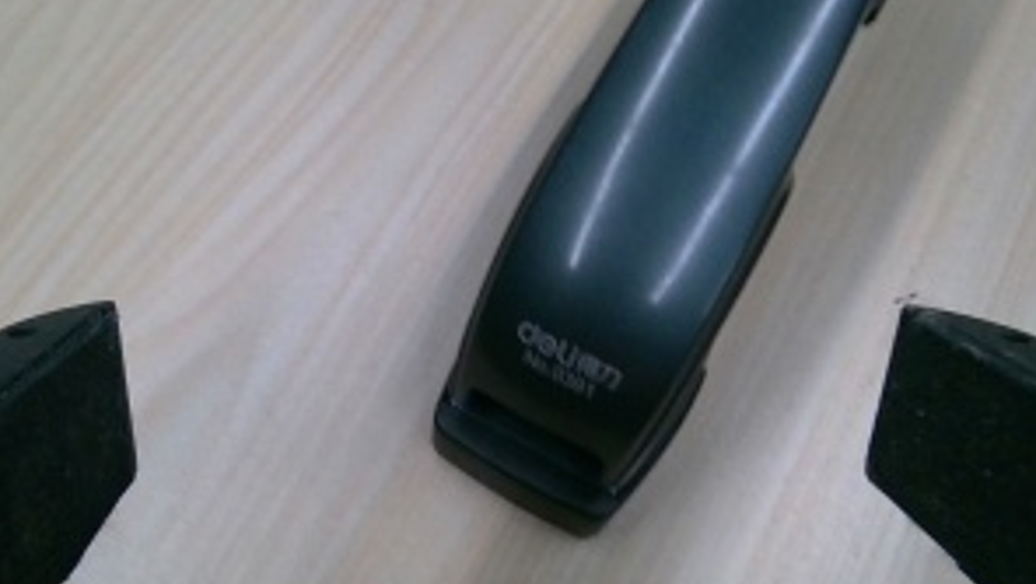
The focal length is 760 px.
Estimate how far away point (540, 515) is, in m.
0.175
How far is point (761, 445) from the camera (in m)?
0.182
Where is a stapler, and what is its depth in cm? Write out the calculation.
Position in the image: (645, 215)
Edges: (562, 133), (767, 231)
Size in pixels = √((767 - 562)² + (231 - 133)²) = 227 px
True size ≈ 4.2 cm
Distance from the camera = focal length · true size / size in pixels = 760 · 4.2 / 227 = 14.1 cm
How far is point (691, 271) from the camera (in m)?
0.135
